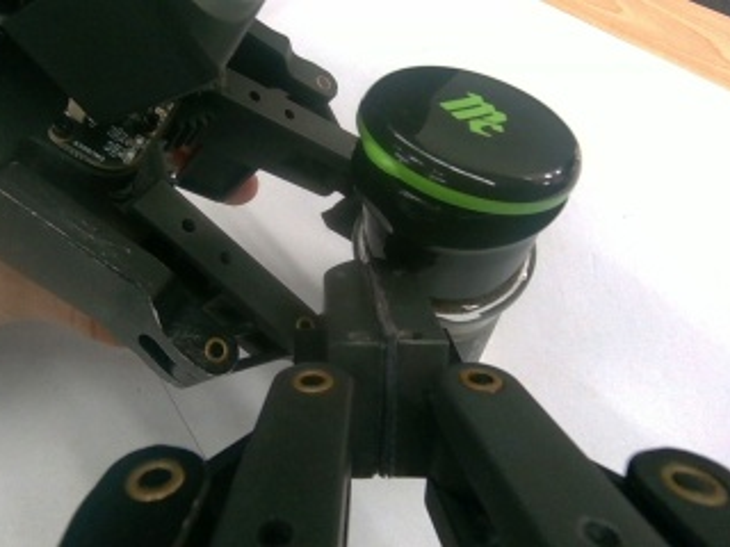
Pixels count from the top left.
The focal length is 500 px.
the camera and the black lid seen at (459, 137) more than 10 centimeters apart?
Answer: No
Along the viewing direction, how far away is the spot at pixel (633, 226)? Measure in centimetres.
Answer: 21.8 centimeters
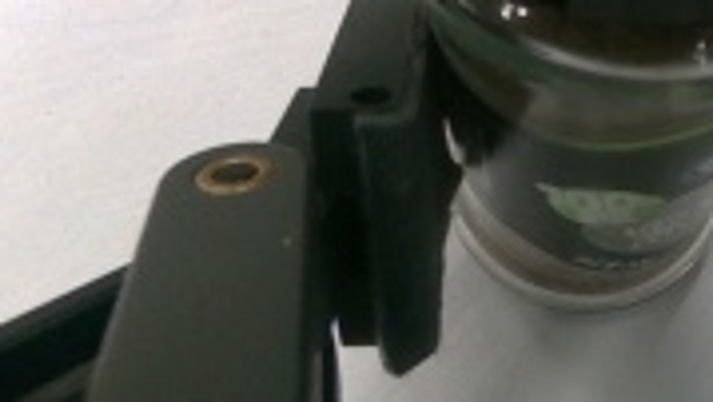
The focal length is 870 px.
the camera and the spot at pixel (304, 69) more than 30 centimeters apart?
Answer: No
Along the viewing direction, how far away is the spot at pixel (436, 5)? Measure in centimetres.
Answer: 5.5 centimeters
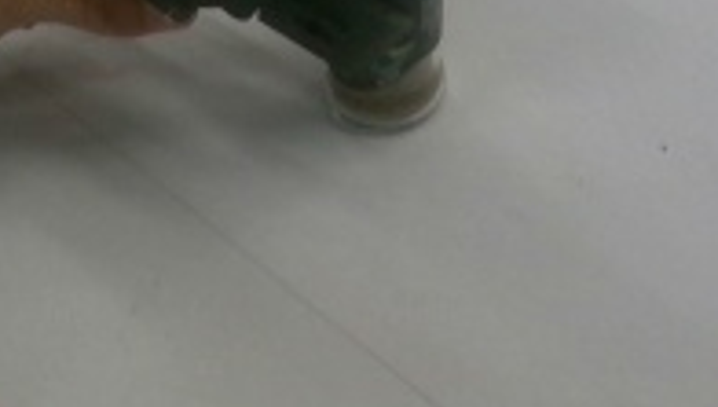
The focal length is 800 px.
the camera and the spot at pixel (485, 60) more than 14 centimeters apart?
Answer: Yes
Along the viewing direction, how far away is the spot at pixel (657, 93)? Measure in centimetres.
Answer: 27.8 centimeters
